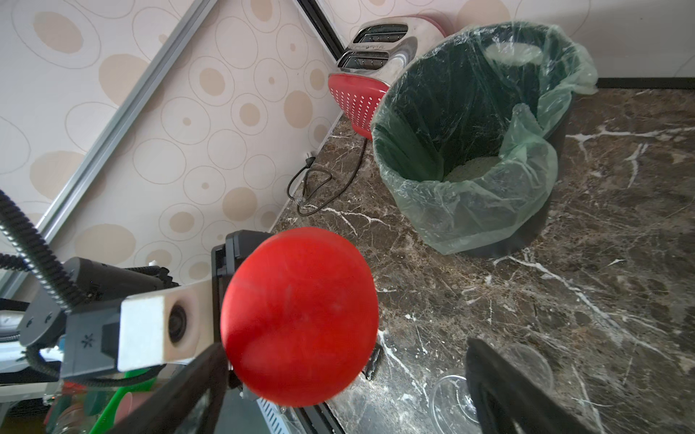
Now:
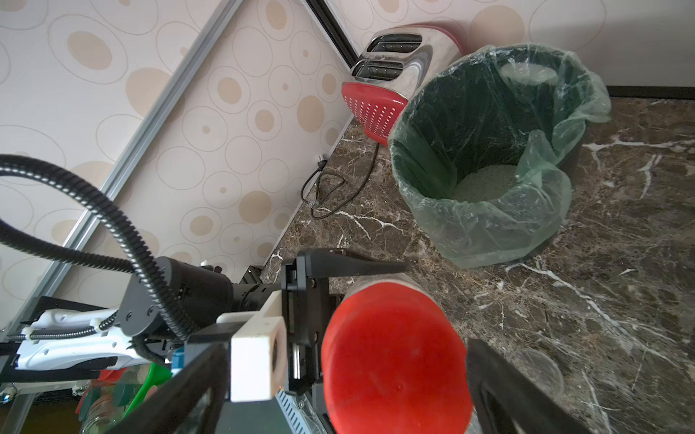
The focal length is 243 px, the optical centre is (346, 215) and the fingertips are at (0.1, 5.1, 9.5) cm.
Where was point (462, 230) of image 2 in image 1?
[443, 212]
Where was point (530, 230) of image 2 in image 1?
[515, 208]
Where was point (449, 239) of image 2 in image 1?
[431, 223]
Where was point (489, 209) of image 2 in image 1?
[472, 188]
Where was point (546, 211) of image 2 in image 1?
[531, 186]
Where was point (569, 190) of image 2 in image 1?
[556, 167]
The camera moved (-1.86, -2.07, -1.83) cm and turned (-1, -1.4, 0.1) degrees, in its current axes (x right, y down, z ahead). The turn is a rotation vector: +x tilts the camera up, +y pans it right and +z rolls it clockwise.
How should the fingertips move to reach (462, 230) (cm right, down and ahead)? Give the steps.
In image 1: (443, 212)
Lens distortion: small
Corrected for the turn = (443, 212) rotated by (1, 1.4, -0.1) degrees = (450, 208)
Parallax in y = 208 - 230 = -22 px
Pixels from centre = 208 - 215 = -7 px
Depth = (focal length · move down - pixels from centre · move ahead) / parallax = (243 · (-2.07) - (-7) · (-1.83)) / (-22) = (-503.01 - 12.81) / (-22) = -515.82 / (-22) = 23.4 cm
Right of the camera ≈ 11.2 cm
Down from the camera ≈ 1.3 cm
From the fingertips = (right, down, depth) - fingertips = (11.2, 1.3, 23.4) - (0.1, 5.1, 9.5) = (11.1, -3.8, 13.9) cm
Is that point where the fingertips would close? no
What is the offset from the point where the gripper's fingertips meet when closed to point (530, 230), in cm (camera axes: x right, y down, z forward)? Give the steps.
In image 1: (515, 208)
Lens distortion: small
Corrected for the turn = (515, 208) rotated by (1, 1.4, -0.1) degrees = (524, 203)
Parallax in y = 203 - 230 = -27 px
Pixels from centre = 203 - 215 = -12 px
Depth = (focal length · move down - pixels from centre · move ahead) / parallax = (243 · (-2.07) - (-12) · (-1.83)) / (-27) = (-503.01 - 21.96) / (-27) = -524.97 / (-27) = 19.4 cm
Right of the camera = (x - centre x) · depth / focal length = (530 - 346) · 19.4 / 243 = 14.7 cm
Down from the camera = (y - centre y) · depth / focal length = (230 - 215) · 19.4 / 243 = 1.2 cm
From the fingertips = (right, down, depth) - fingertips = (14.7, 1.2, 19.4) - (0.1, 5.1, 9.5) = (14.6, -3.9, 9.9) cm
Is that point where the fingertips would close? no
